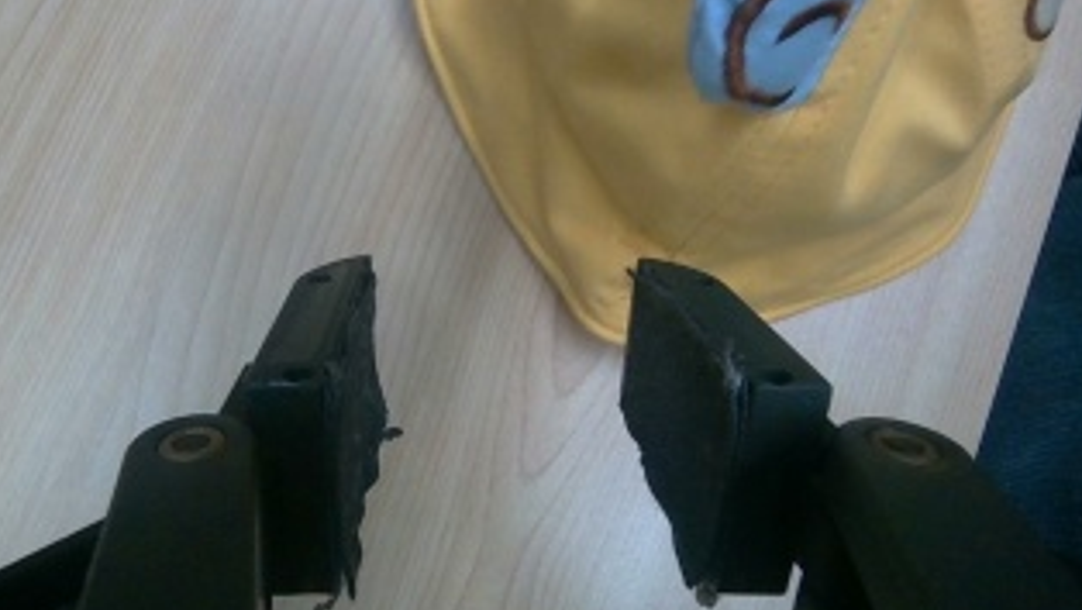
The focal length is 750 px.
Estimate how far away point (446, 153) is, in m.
0.248
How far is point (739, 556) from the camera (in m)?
0.080
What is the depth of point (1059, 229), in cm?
28.5
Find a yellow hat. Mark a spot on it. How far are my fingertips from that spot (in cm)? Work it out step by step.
Where the fingertips would meet: at (497, 346), depth ≈ 11.4 cm
Yellow hat: at (735, 53), depth ≈ 12.7 cm
Forward = object depth - fingertip depth = 12.7 - 11.4 = 1.3 cm
Right of the fingertips ≈ 4.2 cm
Down from the fingertips ≈ -4.9 cm
Distance = sqrt(forward^2 + right^2 + down^2) = sqrt(1.3^2 + 4.2^2 + (-4.9)^2) = 6.6 cm
